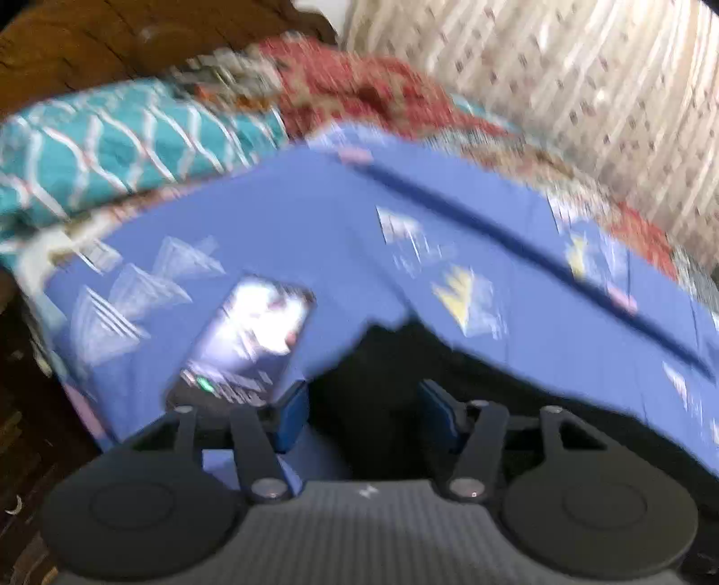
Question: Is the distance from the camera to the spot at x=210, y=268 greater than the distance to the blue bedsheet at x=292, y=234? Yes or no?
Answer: no

